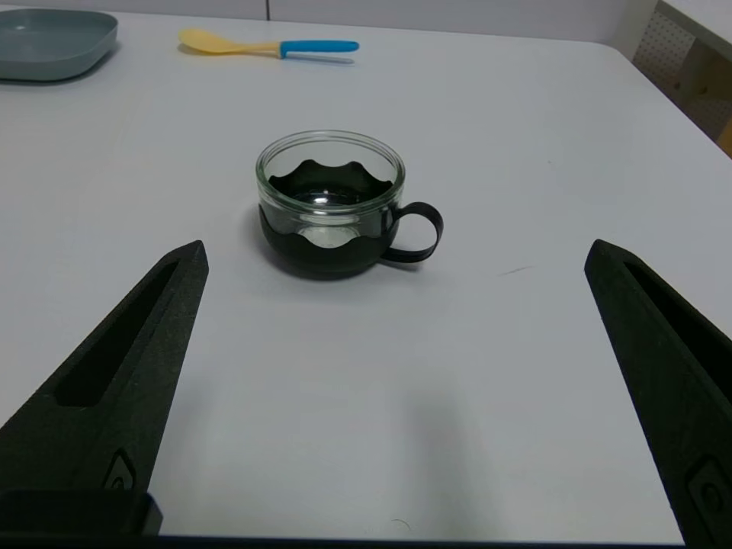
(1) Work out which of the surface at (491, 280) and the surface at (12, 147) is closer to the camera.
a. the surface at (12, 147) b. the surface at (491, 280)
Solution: b. the surface at (491, 280)
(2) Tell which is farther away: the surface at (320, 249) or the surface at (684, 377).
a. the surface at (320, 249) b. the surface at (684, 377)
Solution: a. the surface at (320, 249)
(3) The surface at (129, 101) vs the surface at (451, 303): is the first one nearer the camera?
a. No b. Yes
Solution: a. No
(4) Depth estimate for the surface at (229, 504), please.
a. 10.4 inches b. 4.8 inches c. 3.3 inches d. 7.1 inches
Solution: d. 7.1 inches
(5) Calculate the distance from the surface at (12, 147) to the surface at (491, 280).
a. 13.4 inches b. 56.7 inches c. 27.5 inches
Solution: a. 13.4 inches
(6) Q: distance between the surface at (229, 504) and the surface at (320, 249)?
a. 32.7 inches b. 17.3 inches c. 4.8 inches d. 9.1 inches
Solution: c. 4.8 inches
